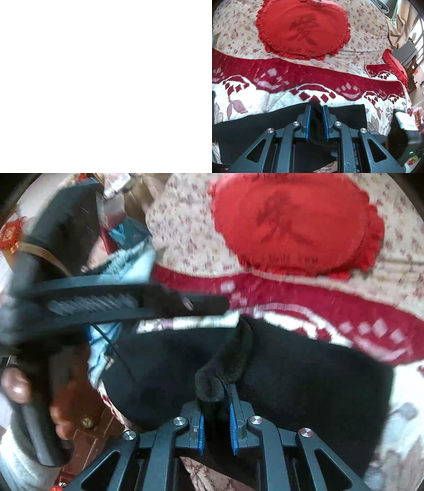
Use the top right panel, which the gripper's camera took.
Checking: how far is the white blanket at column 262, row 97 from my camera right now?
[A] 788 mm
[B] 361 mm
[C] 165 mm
C
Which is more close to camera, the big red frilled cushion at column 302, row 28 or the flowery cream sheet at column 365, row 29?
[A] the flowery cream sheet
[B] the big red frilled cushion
B
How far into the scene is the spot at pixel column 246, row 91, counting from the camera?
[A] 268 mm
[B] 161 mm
B
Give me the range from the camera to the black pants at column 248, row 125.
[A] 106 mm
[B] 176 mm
A
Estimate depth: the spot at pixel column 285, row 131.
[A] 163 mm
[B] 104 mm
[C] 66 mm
C
